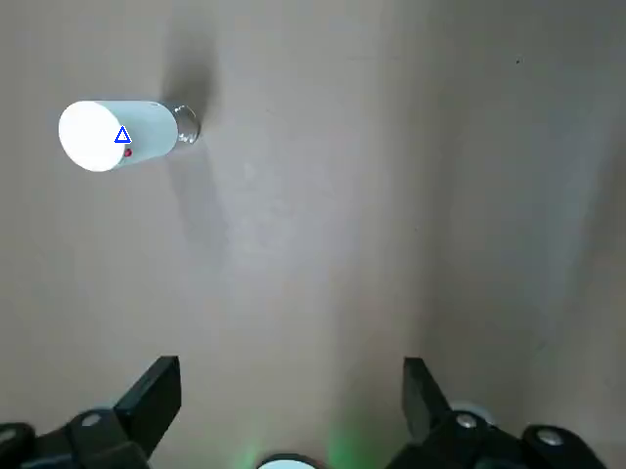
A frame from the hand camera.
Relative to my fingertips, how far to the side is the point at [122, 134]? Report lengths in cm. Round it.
Left by 16 centimetres.
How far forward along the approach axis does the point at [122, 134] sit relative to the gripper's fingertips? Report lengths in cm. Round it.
18 centimetres.
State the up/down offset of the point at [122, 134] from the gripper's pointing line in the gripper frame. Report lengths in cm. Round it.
Up by 12 centimetres.
